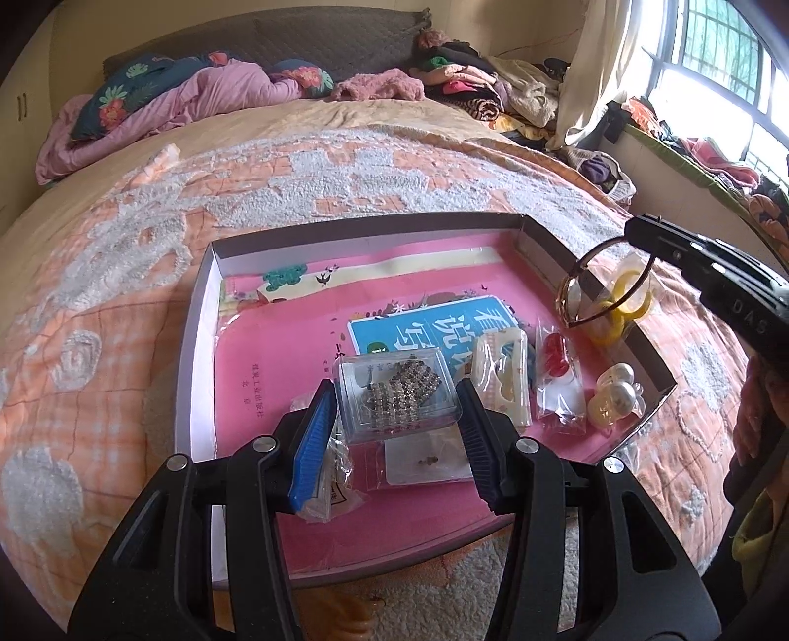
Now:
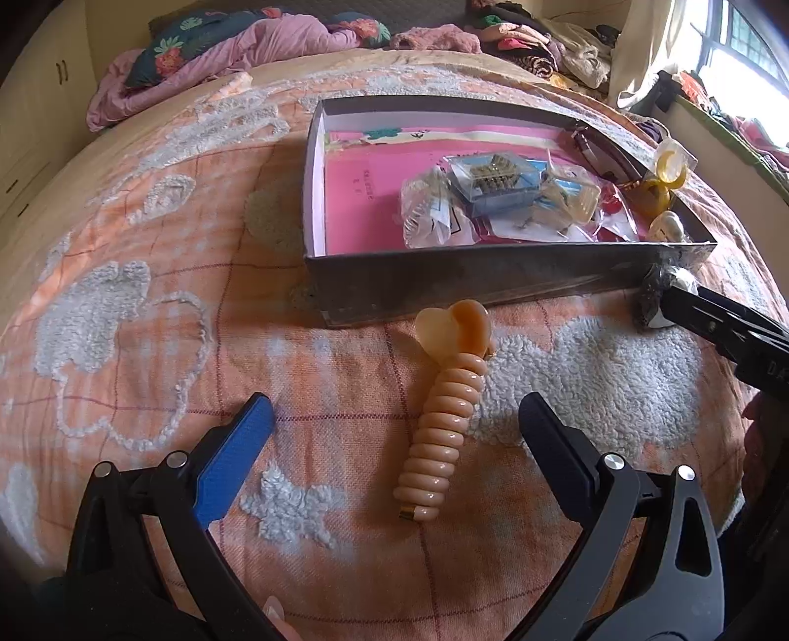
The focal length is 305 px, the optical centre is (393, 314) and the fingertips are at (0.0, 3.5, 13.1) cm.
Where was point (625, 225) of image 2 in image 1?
[568, 386]
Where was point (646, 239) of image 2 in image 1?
[590, 404]
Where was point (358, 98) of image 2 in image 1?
[256, 228]
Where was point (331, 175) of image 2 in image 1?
[220, 370]
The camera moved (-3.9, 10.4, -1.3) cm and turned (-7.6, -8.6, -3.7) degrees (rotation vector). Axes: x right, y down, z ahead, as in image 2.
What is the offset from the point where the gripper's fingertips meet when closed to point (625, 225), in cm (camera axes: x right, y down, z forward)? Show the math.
In image 1: (568, 386)
Lens distortion: too large to triangulate
Depth ≈ 16.5 cm
Right of the camera ≈ 16.6 cm
Down from the camera ≈ -6.4 cm
From the fingertips = (right, down, depth) - fingertips = (16.6, -6.4, 16.5) - (0.0, 3.5, 13.1) = (16.6, -9.9, 3.4) cm
If I closed now, would that point be between the fingertips? no
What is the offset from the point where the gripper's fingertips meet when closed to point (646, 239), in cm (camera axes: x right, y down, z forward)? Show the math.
In image 1: (590, 404)
Lens distortion: too large to triangulate
Depth ≈ 16.1 cm
Right of the camera ≈ 18.6 cm
Down from the camera ≈ -5.5 cm
From the fingertips = (right, down, depth) - fingertips = (18.6, -5.5, 16.1) - (0.0, 3.5, 13.1) = (18.6, -9.0, 3.0) cm
If I closed now, would that point be between the fingertips? no
